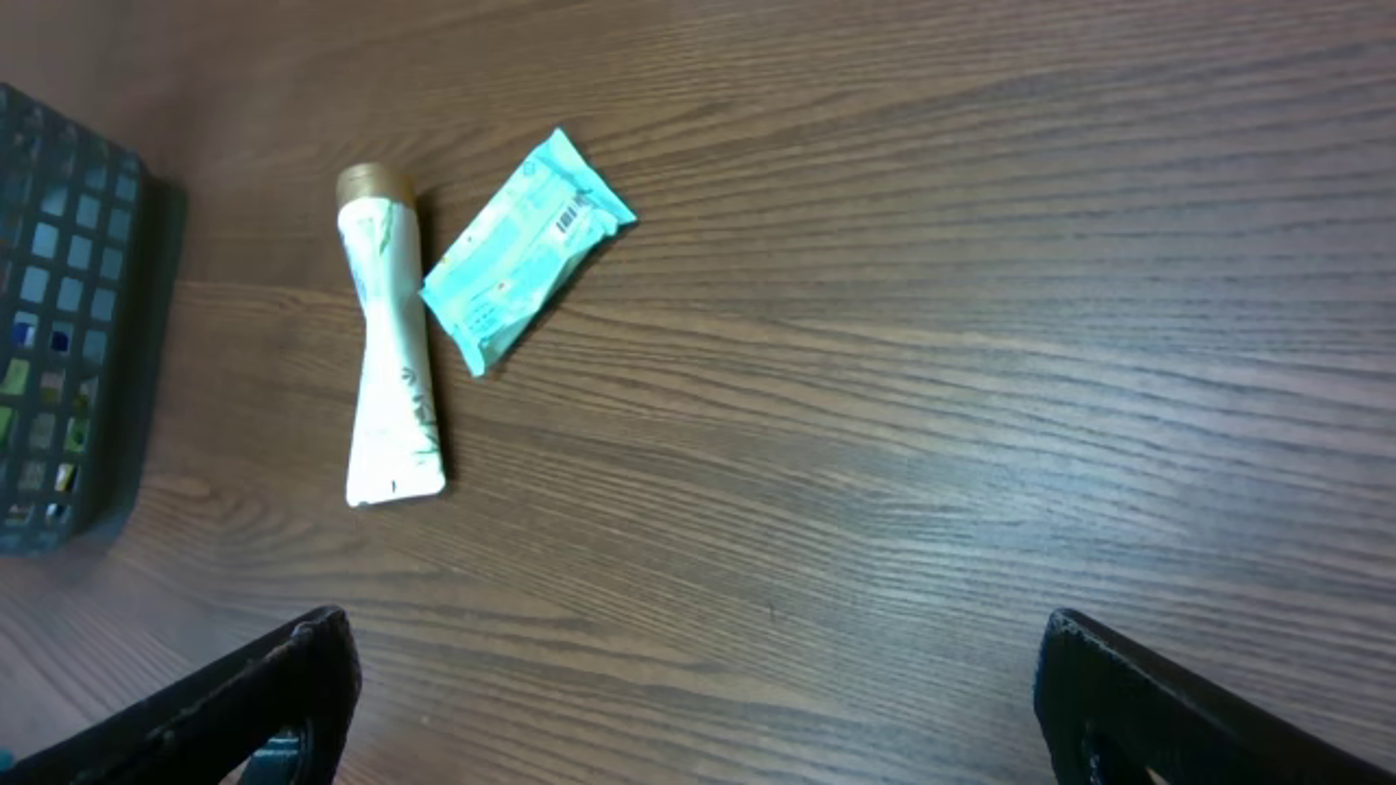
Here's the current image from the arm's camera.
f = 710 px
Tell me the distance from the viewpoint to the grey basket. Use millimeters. 570 millimeters
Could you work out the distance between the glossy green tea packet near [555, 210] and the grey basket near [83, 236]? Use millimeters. 451 millimeters
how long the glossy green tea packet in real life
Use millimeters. 125 millimeters
